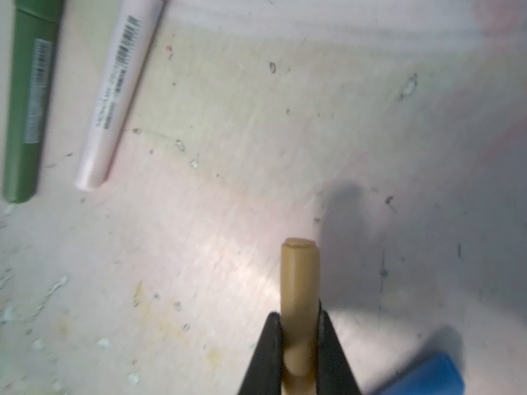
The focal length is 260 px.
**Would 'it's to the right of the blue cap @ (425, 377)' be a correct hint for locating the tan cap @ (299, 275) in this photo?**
no

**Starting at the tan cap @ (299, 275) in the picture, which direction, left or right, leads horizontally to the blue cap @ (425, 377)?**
right

